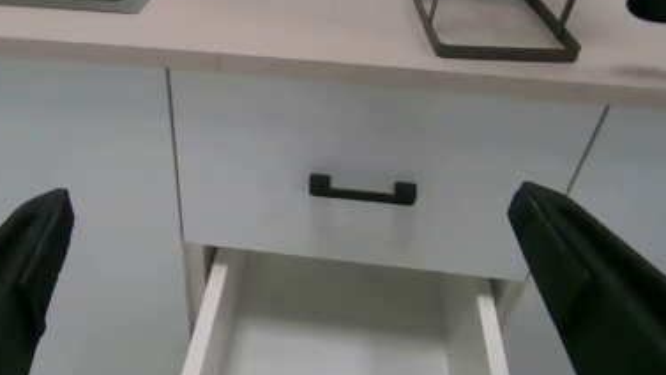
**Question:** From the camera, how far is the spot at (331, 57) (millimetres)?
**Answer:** 499 mm.

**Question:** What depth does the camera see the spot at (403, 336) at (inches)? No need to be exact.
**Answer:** 31 in.

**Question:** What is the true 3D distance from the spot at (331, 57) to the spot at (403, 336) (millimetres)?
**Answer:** 434 mm.

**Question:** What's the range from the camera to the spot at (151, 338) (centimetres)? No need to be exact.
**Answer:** 73 cm.

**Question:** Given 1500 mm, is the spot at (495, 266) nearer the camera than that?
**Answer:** Yes.

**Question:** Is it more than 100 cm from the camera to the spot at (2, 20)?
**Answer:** No.

